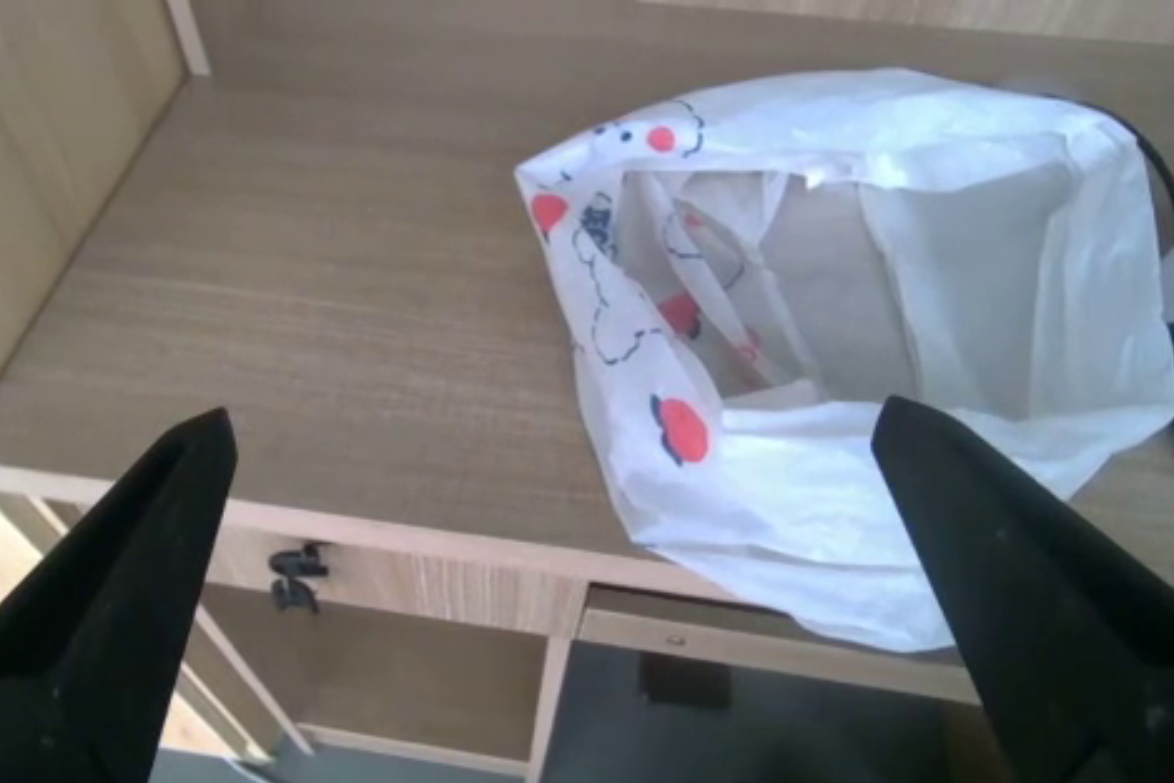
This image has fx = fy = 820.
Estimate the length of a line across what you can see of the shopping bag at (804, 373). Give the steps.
Real size ≈ 27.4 cm
Endpoints: (587, 435), (1162, 273)
Apparent size = √((1162 - 587)² + (435 - 273)²) = 597 px
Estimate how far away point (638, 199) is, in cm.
46.8
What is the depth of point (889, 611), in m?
0.330
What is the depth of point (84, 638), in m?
0.086
